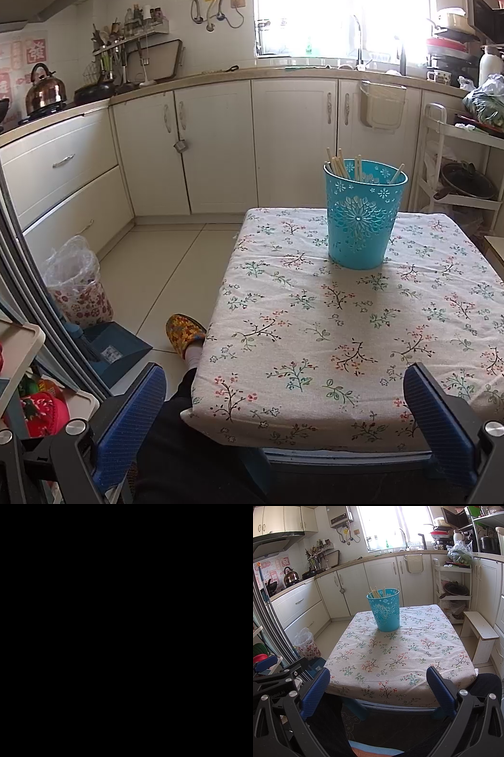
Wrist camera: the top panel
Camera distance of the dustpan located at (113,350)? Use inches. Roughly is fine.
34 inches
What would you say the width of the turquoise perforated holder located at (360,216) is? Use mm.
113 millimeters
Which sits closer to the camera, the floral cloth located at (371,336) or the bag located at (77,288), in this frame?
The floral cloth
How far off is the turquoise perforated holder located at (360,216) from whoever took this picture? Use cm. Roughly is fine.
42 centimeters
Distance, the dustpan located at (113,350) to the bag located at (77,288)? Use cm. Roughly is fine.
24 centimeters
